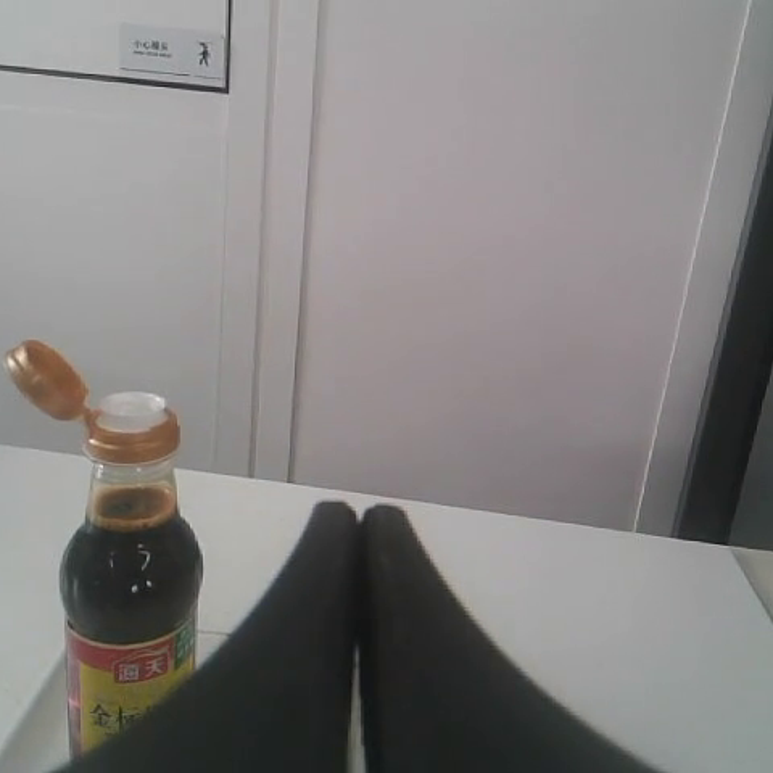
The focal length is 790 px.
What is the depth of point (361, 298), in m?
1.223
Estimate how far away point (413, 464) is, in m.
1.287
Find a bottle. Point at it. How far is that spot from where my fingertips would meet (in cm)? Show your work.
Where the fingertips would meet: at (355, 562), depth ≈ 12.0 cm
Bottle: at (134, 604), depth ≈ 36.2 cm
Ahead = object depth - fingertip depth = 36.2 - 12.0 = 24.2 cm
Right of the fingertips ≈ -10.1 cm
Down from the fingertips ≈ 8.3 cm
Distance = sqrt(ahead^2 + right^2 + down^2) = sqrt(24.2^2 + (-10.1)^2 + 8.3^2) = 27.5 cm
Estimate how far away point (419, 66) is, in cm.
111.7
